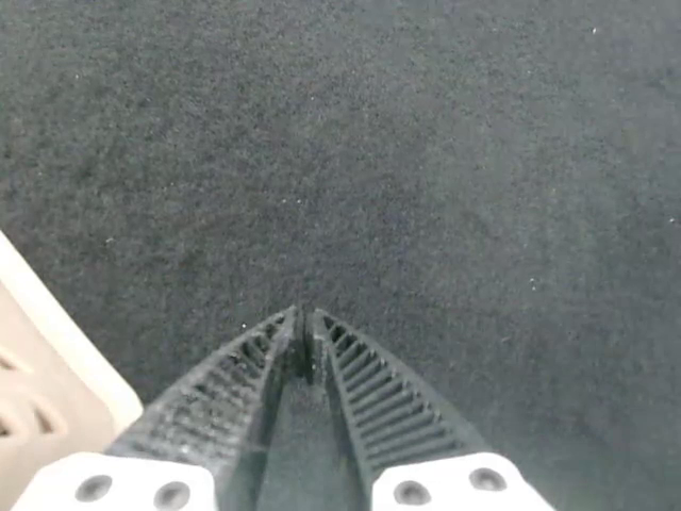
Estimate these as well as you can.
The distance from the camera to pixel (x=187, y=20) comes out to 19 centimetres.
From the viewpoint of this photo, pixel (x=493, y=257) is 17 centimetres away.
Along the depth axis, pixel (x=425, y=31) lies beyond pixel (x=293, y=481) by 6 centimetres.
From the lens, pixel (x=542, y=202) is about 18 centimetres away.
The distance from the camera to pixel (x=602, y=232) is 18 centimetres.
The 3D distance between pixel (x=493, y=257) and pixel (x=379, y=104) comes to 7 centimetres.
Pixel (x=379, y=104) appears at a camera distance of 19 centimetres.
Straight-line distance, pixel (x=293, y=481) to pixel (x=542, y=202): 13 centimetres.
